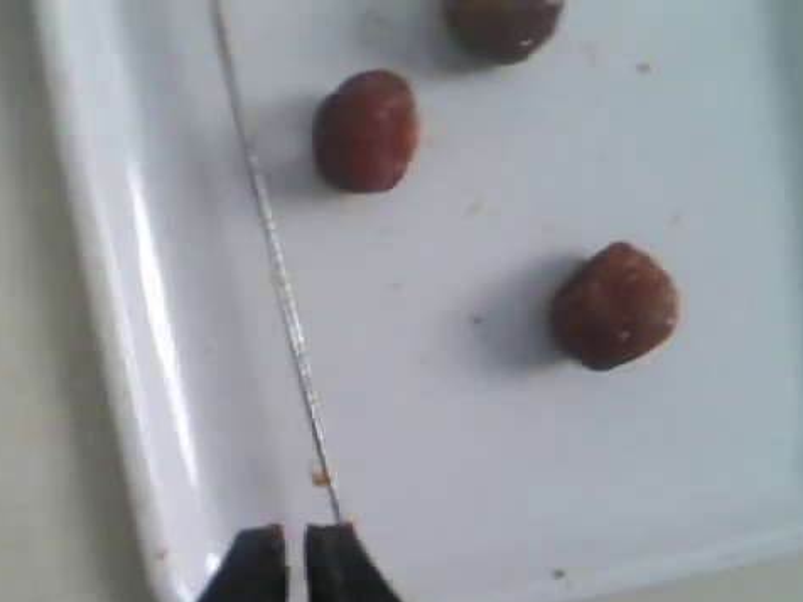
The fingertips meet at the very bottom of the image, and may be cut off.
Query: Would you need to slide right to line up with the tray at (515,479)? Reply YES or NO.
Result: YES
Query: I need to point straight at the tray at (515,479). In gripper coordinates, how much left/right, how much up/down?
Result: right by 0.059 metres, then down by 0.032 metres
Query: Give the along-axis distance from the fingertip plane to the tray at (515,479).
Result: 0.092 metres
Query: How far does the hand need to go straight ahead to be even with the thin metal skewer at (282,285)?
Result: 0.104 metres
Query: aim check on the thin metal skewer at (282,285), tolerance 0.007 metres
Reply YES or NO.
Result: NO
